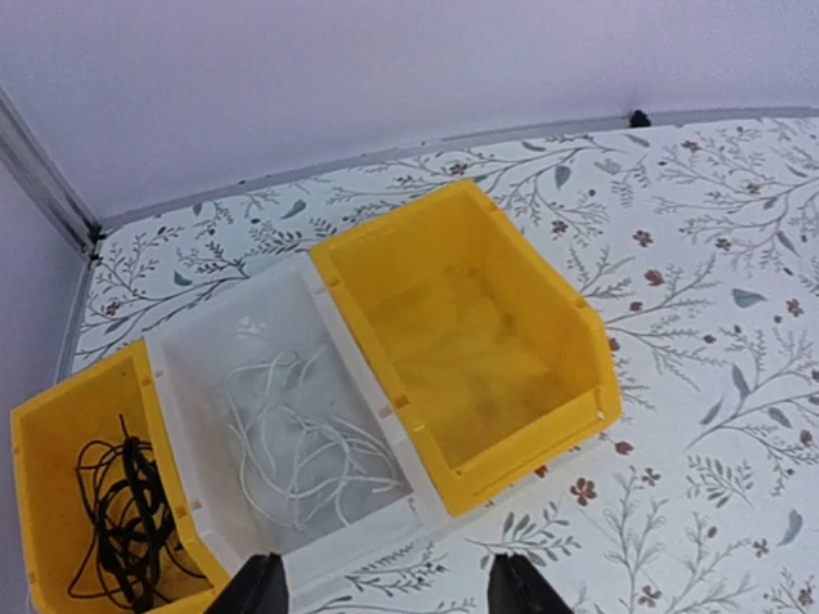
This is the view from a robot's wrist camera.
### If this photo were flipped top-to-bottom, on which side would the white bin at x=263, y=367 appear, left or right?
left

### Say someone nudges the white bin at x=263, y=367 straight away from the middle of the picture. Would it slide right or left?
left

